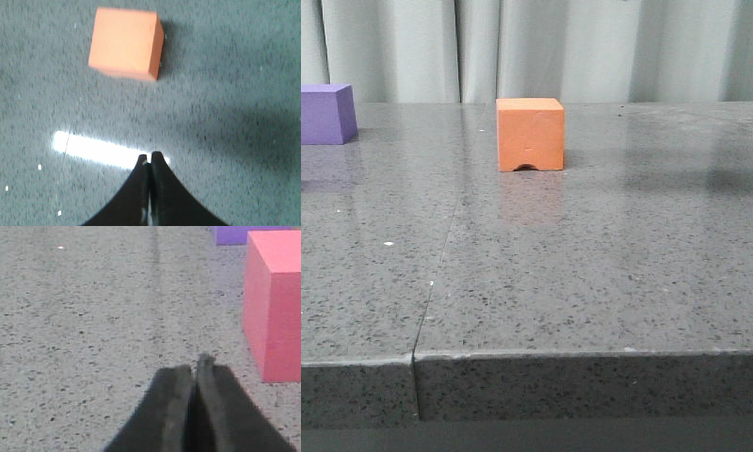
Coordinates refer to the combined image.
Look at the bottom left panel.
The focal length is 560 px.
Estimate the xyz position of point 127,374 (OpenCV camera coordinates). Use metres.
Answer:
(-0.012, 0.018, 0.292)

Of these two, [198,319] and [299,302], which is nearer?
[299,302]

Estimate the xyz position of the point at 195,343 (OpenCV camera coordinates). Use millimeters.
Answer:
(25, 3, 317)

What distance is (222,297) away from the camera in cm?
36.8

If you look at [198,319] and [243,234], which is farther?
[243,234]

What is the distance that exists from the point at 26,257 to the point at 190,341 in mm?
183

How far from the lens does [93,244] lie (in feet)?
1.526

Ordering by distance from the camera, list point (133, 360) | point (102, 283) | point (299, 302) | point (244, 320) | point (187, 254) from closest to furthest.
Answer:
point (299, 302) < point (133, 360) < point (244, 320) < point (102, 283) < point (187, 254)

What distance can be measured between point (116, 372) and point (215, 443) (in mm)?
208

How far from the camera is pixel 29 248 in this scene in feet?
1.512

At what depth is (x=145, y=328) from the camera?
33.5 centimetres

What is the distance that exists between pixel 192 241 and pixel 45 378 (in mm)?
220

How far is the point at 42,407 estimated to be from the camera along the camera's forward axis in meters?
0.271

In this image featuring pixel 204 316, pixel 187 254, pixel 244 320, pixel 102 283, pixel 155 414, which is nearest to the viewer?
pixel 155 414

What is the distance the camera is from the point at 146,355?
30.8 cm

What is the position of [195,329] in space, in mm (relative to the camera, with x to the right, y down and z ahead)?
(26, -5, 331)

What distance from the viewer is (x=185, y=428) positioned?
0.099 meters

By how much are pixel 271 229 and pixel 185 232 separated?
7.9cm

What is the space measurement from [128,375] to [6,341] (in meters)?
0.081

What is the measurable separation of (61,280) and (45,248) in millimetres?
70

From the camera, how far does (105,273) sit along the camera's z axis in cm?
41.1

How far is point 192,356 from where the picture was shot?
0.305m

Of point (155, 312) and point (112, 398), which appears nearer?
point (112, 398)
